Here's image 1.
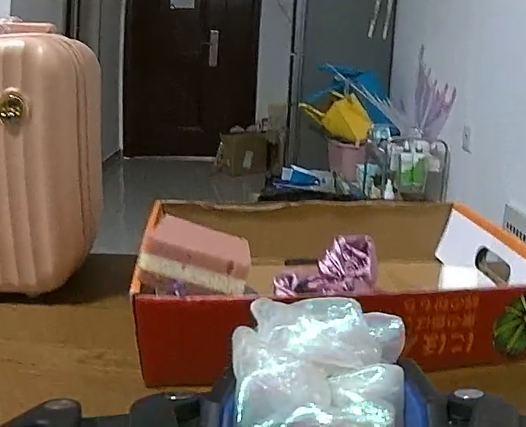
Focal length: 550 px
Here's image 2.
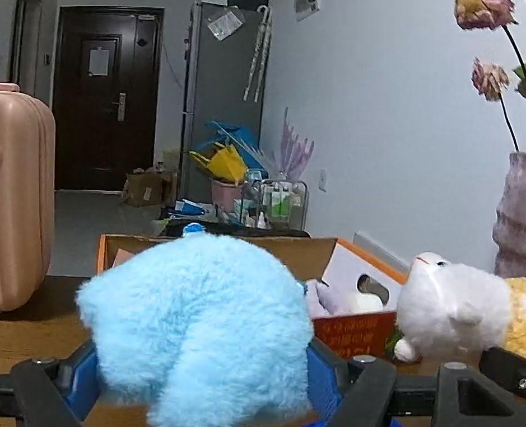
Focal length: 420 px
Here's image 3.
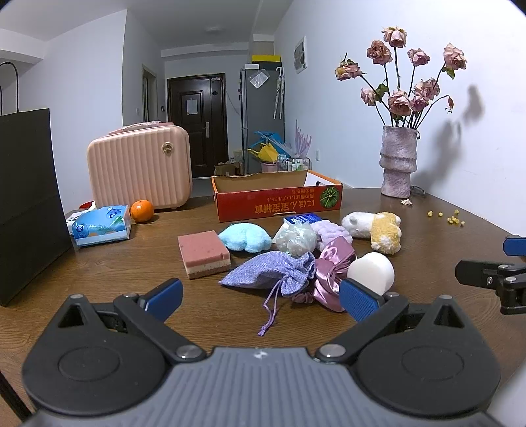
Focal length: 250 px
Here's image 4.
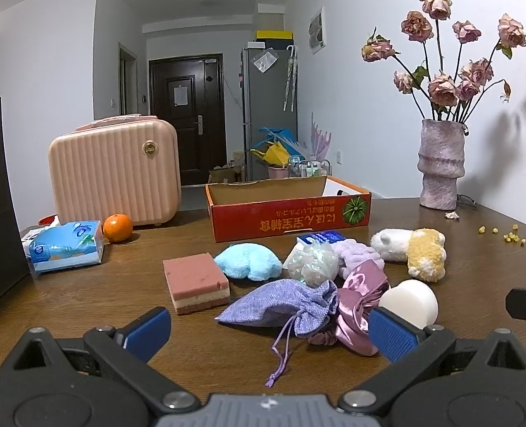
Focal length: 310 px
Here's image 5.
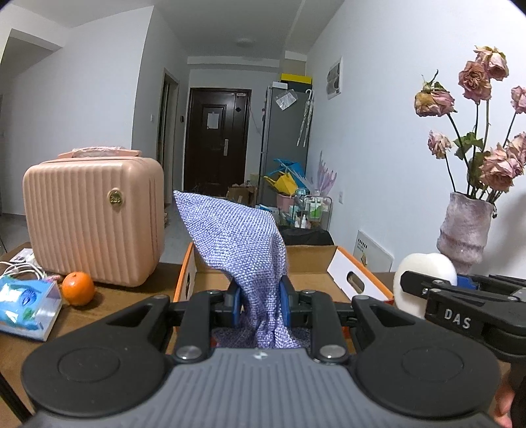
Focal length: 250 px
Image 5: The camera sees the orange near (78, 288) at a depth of 31.6 cm.
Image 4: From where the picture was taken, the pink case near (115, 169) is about 61.8 cm away.
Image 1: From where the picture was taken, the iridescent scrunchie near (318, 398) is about 12.0 cm away.
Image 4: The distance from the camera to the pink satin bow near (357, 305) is 27.4 cm.
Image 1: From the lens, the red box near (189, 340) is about 35.1 cm away.
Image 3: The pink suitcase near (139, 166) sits 60.4 cm from the camera.
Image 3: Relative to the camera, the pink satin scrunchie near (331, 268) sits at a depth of 28.7 cm.
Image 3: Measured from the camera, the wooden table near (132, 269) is 38.2 cm away.
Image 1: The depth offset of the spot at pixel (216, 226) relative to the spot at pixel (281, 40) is -402.4 cm.
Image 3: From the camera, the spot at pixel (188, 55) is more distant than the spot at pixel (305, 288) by 359.8 cm.
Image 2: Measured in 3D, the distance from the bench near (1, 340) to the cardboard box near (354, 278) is 42.9 cm.
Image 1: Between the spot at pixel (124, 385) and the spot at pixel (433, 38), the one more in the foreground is the spot at pixel (124, 385).
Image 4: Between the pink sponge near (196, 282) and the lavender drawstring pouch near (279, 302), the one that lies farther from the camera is the pink sponge.
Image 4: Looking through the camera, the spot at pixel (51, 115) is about 235.7 cm away.
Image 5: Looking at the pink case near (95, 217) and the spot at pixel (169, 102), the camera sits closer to the pink case near (95, 217).
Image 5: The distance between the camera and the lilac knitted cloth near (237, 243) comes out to 13.9 cm.
